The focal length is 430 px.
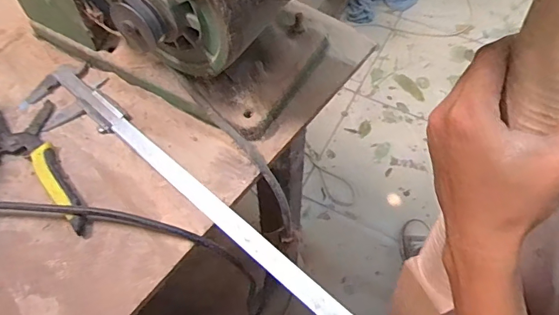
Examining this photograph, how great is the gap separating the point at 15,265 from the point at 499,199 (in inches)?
13.97

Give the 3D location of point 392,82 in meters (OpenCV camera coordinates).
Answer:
(0.356, -0.237, 1.368)

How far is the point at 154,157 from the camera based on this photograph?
38.6 centimetres

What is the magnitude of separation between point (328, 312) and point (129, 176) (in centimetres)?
20.5

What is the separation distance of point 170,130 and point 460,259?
26.8cm

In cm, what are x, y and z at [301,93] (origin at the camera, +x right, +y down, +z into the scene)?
(2.1, -6.2, 42.0)

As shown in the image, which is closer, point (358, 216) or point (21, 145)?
point (21, 145)

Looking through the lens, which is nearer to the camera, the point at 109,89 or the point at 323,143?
the point at 109,89

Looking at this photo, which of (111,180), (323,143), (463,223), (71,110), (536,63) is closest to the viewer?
(536,63)

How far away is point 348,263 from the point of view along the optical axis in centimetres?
107.3

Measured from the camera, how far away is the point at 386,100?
52.68 inches

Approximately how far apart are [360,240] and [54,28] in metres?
0.858

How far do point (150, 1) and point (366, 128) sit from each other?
1.036 meters

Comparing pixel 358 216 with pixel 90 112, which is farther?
pixel 358 216

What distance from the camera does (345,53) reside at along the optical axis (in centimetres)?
46.1

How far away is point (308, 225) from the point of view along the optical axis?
112.0 cm

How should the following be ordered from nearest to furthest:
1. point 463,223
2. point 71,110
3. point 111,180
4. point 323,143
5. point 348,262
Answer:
point 463,223
point 111,180
point 71,110
point 348,262
point 323,143

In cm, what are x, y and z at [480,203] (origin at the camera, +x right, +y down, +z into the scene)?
(12.5, 2.8, 27.4)

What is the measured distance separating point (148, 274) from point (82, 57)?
0.252m

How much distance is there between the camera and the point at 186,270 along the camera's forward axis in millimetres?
965

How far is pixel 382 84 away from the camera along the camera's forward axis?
1369 mm

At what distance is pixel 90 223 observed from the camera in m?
0.352

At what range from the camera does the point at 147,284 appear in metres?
0.322
